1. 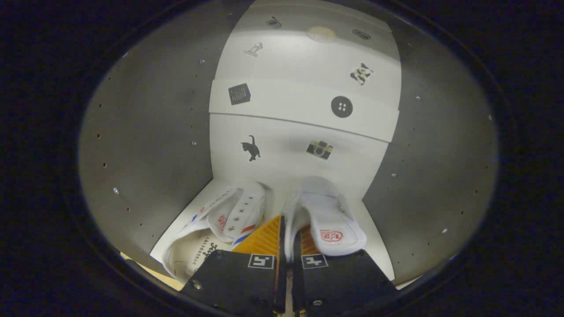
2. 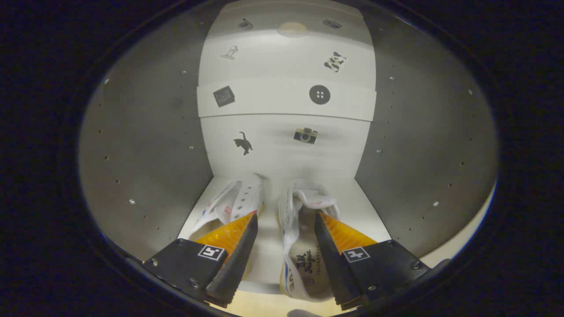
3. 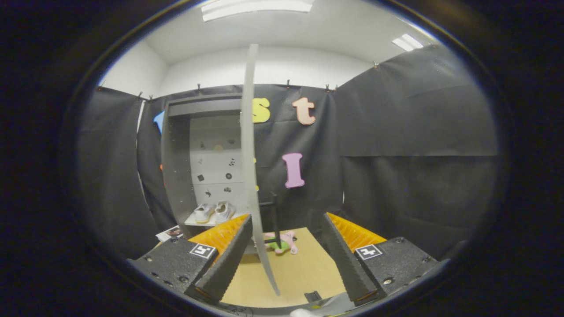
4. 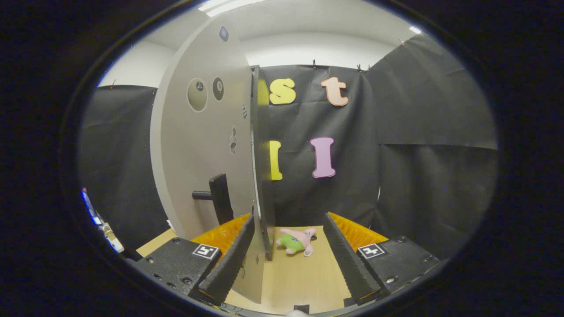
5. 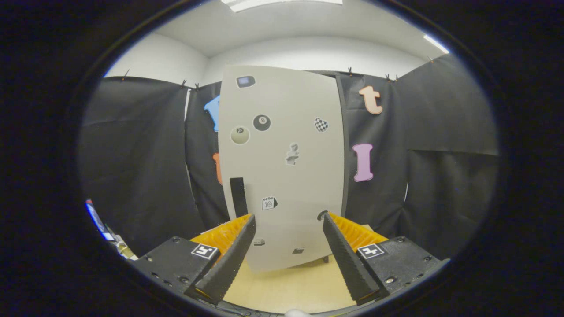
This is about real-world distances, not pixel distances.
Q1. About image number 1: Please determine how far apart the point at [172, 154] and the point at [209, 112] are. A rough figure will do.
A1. 115 millimetres.

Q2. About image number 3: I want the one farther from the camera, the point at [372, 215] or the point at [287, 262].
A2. The point at [372, 215].

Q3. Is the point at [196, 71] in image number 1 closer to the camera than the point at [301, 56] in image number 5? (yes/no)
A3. Yes.

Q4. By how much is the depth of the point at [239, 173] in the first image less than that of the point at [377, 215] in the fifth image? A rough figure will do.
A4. 649 millimetres.

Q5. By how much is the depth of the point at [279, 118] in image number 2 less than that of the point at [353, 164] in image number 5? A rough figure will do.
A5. 654 millimetres.

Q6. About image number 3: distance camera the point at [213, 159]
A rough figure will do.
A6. 764 millimetres.

